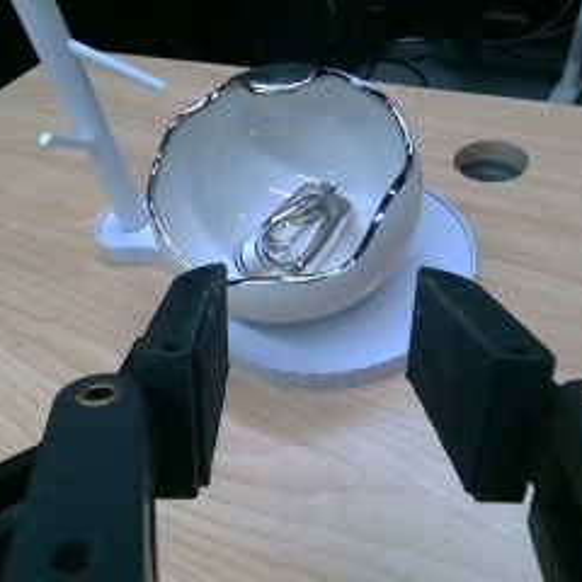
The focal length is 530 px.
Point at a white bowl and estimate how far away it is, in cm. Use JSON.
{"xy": [294, 127], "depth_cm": 30.7}
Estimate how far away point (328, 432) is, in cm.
25.5
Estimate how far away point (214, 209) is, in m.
0.311
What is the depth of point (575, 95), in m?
1.425
